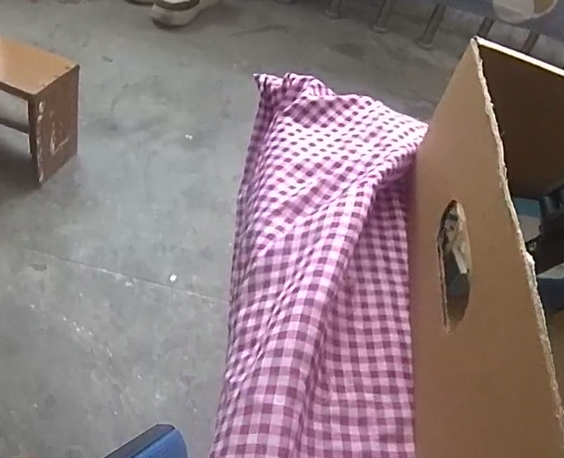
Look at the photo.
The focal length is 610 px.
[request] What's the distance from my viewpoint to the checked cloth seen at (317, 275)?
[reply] ~28.7 centimeters
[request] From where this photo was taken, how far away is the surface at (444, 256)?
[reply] ~29.2 centimeters
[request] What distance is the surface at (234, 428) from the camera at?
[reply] ~24.5 centimeters
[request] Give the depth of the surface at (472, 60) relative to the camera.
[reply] ~32.8 centimeters
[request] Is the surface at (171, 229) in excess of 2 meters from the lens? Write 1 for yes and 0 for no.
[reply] 0
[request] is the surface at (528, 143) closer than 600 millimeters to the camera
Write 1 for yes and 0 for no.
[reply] 1
